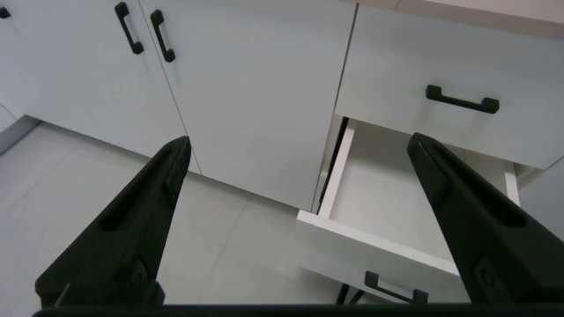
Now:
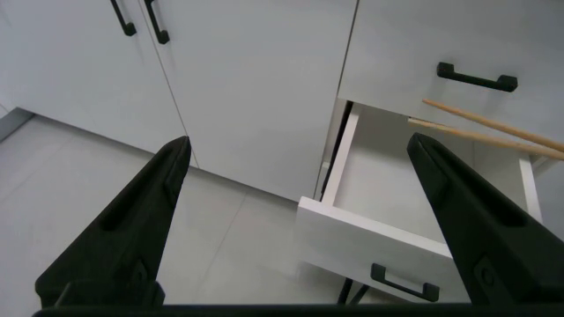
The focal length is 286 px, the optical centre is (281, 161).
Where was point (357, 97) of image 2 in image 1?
[352, 114]
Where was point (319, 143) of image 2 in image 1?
[317, 155]
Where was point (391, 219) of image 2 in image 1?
[385, 227]
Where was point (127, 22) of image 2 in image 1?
[135, 41]
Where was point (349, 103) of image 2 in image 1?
[345, 119]
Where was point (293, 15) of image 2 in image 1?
[292, 40]
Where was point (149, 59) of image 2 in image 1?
[155, 74]
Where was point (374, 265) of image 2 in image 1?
[367, 272]
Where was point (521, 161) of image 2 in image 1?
[506, 174]
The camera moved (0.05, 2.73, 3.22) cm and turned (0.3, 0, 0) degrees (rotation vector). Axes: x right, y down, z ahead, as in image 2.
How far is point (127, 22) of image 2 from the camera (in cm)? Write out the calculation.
In image 1: (135, 41)
Lens distortion: small
With the camera's turn undone = (135, 41) rotated by (-0.3, 0, 0) degrees = (135, 43)
Disparity in y = 43 - 22 = 21 px
Pixels from centre = 43 - 161 = -118 px
Depth = (focal length × move down - pixels from centre × move ahead) / disparity = (286 × 2.73 - (-118) × 3.22) / 21 = (780.78 - (-379.96)) / 21 = 1160.74 / 21 = 55.3 cm
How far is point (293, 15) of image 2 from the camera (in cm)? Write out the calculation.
In image 1: (292, 40)
Lens distortion: small
With the camera's turn undone = (292, 40) rotated by (-0.3, 0, 0) degrees = (292, 42)
Disparity in y = 42 - 15 = 27 px
Pixels from centre = 42 - 161 = -119 px
Depth = (focal length × move down - pixels from centre × move ahead) / disparity = (286 × 2.73 - (-119) × 3.22) / 27 = (780.78 - (-383.18)) / 27 = 1163.96 / 27 = 43.1 cm
